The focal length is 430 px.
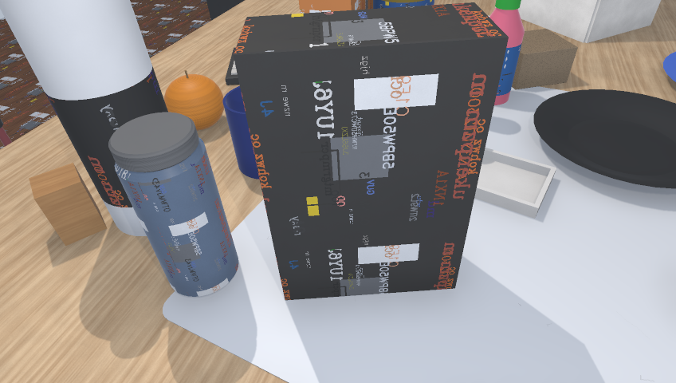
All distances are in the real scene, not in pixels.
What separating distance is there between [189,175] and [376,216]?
13.6cm

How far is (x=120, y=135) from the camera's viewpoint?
295mm

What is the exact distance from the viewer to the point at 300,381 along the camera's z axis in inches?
12.30

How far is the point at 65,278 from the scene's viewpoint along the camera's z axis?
398mm

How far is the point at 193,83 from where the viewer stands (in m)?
0.547

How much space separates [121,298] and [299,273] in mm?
167

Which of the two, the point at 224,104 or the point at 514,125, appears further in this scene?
the point at 514,125

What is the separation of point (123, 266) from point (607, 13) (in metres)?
0.839

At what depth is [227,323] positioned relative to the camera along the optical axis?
1.156 feet

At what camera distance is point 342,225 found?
12.27 inches

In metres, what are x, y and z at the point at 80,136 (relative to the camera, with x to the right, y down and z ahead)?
(-0.219, -0.046, 0.362)

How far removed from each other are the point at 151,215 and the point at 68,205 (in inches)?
6.50

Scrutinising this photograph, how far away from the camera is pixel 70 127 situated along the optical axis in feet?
1.175

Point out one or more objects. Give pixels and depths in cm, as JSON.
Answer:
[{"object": "block", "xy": [67, 203], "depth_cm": 41.0}, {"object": "jar", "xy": [176, 200], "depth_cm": 30.1}, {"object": "box", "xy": [543, 60], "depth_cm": 61.3}, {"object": "tray", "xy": [513, 182], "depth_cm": 46.9}]

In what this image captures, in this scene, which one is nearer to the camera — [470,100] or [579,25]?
[470,100]

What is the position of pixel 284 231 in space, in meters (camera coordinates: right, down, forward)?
(-0.039, 0.030, 0.313)

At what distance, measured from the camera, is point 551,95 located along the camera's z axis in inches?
24.38

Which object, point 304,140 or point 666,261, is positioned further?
point 666,261
